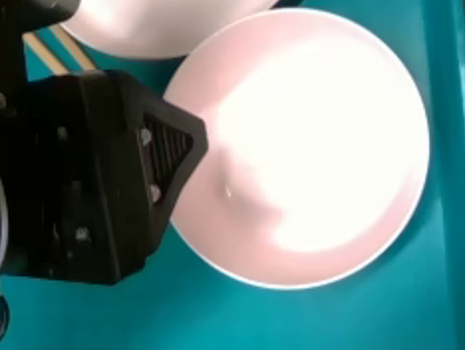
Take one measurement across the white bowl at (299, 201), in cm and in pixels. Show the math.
Physical span ≈ 12.4 cm
Edge pixels: (290, 11), (307, 287)
Apparent span = sqrt((307 - 290)^2 + (287 - 11)^2) = 277 px
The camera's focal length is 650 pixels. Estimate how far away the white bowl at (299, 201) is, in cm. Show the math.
Distance = focal length * physical span / apparent span = 650 * 12.4 / 277 = 29.1 cm
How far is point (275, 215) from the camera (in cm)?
31.8
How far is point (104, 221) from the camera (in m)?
0.193
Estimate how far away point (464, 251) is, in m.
0.282
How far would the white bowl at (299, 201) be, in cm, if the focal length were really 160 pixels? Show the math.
Distance = focal length * physical span / apparent span = 160 * 12.4 / 277 = 7.2 cm
